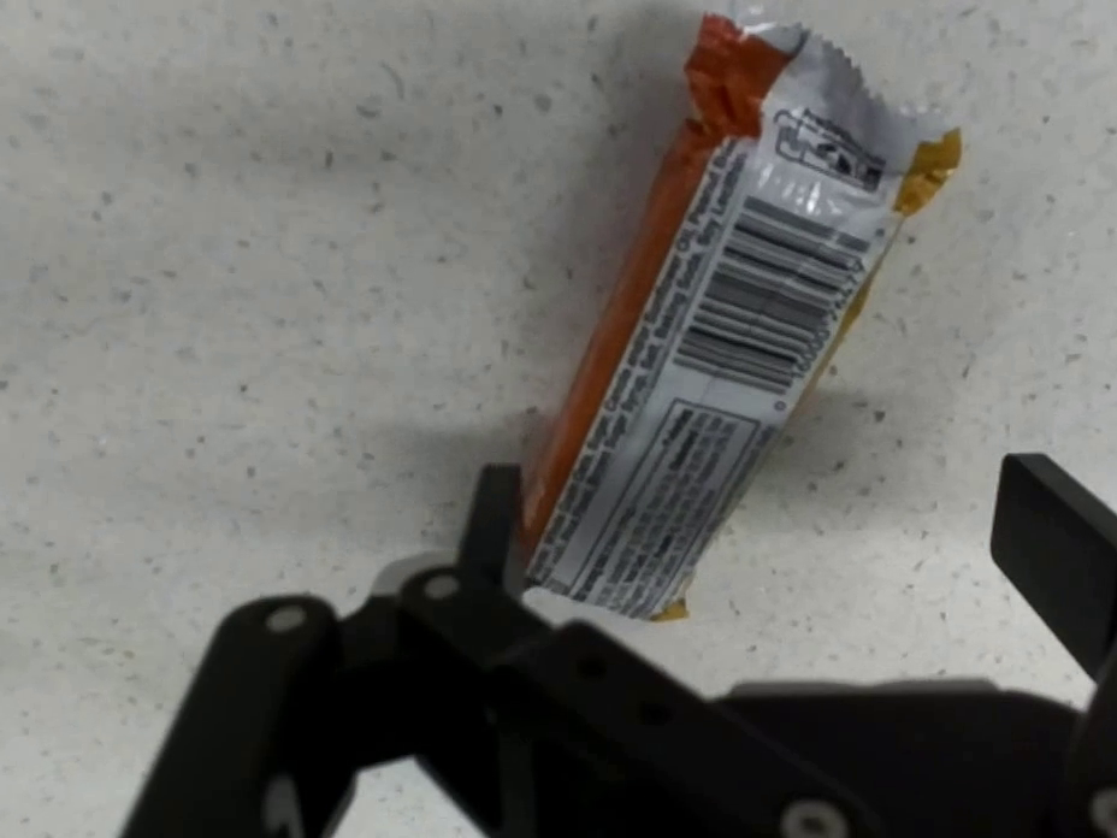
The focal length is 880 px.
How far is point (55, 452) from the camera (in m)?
0.195
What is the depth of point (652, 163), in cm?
16.4
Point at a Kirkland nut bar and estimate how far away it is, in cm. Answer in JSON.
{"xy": [804, 165], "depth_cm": 14.2}
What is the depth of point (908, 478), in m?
0.198
